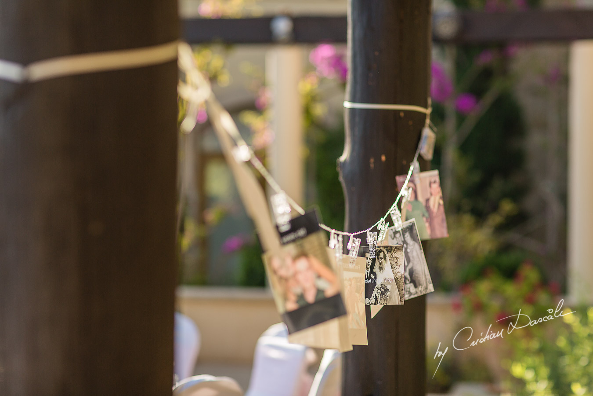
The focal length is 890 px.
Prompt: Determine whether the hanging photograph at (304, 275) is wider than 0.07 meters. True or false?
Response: True.

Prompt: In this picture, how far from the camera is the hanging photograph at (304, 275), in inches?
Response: 47.8 inches.

